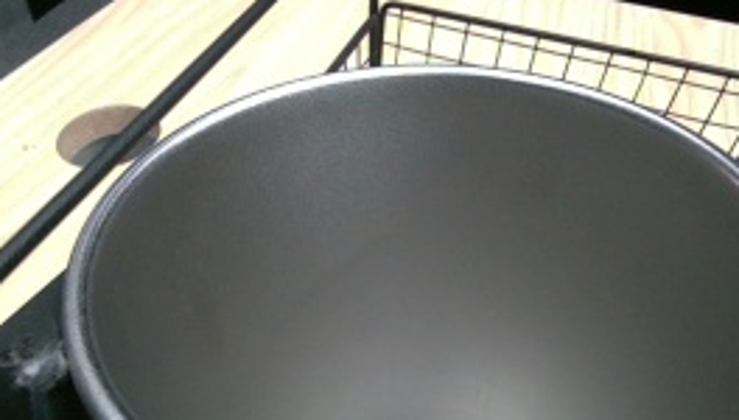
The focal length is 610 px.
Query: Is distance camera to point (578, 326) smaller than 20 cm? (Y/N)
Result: Y
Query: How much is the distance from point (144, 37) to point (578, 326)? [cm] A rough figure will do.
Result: Roughly 34 cm.
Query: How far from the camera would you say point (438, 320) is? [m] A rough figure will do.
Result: 0.12 m, roughly.
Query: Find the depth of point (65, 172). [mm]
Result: 281 mm, roughly.
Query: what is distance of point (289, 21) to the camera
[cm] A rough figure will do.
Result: The depth is 39 cm.
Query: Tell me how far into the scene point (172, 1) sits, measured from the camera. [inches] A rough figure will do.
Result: 16 in, roughly.
